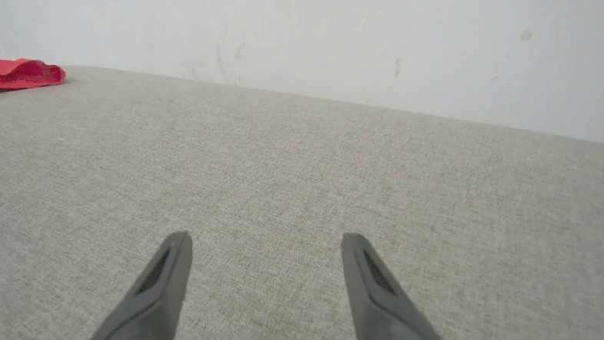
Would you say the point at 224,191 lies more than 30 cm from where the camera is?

nope

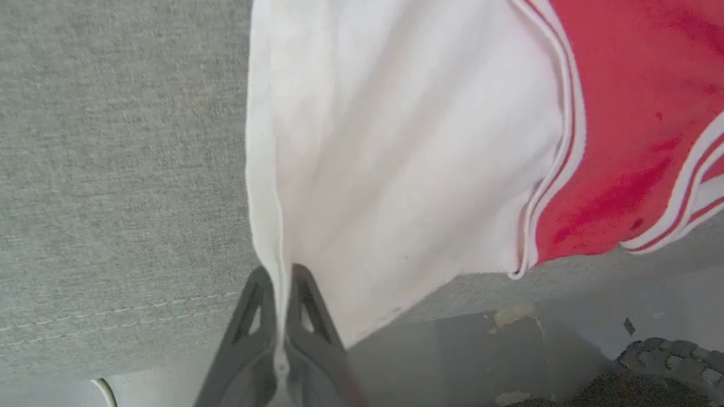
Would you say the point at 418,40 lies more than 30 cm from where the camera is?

nope

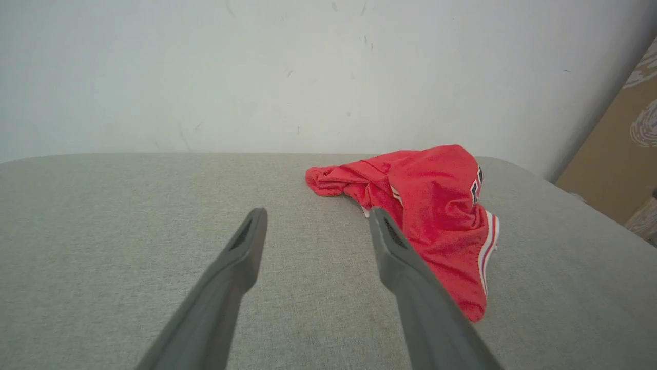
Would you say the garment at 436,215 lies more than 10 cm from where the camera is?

yep

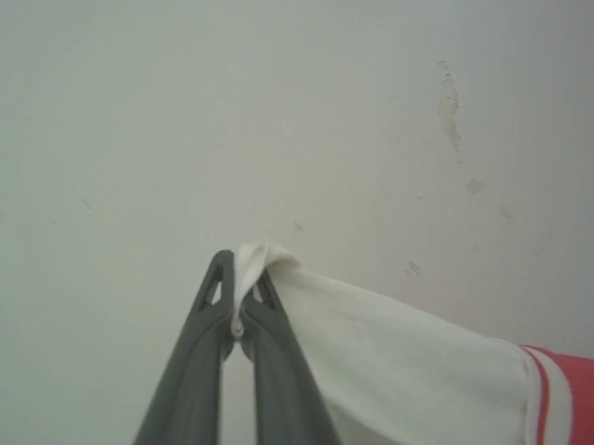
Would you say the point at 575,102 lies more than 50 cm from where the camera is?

nope

